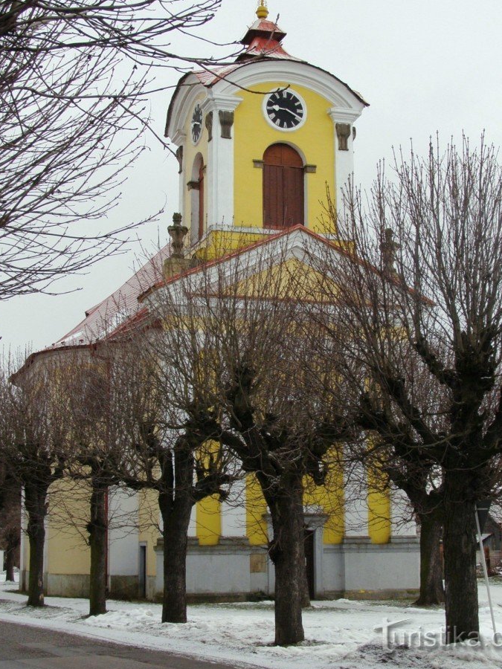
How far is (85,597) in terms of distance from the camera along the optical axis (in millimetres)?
36714

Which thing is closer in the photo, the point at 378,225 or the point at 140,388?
the point at 378,225

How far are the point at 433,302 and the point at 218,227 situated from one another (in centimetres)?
1866

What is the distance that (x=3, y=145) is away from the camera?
698 cm

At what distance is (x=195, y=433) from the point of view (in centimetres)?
2089

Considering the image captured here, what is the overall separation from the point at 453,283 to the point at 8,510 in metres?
27.9

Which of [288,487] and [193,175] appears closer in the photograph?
[288,487]

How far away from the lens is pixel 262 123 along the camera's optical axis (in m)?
36.1

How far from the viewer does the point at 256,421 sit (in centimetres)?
1851

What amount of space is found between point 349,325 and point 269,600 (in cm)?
1842

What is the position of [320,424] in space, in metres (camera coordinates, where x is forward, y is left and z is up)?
(17.28, -1.17, -1.51)

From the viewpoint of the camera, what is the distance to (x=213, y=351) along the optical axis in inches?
799

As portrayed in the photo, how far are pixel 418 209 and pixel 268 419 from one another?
4739 millimetres

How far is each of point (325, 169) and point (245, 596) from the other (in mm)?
14876

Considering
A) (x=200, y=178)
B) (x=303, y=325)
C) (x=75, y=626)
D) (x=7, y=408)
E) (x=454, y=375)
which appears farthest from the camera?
(x=200, y=178)

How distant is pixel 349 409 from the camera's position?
15973 millimetres

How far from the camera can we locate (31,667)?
15267 mm

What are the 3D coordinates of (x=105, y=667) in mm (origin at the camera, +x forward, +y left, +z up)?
(15174, 2122, -4839)

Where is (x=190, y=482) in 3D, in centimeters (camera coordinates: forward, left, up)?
(2273, 132, -323)

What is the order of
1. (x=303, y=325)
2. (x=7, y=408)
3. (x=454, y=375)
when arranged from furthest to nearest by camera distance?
(x=7, y=408) > (x=303, y=325) > (x=454, y=375)

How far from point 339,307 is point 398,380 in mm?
1795

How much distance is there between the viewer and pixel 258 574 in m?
32.4
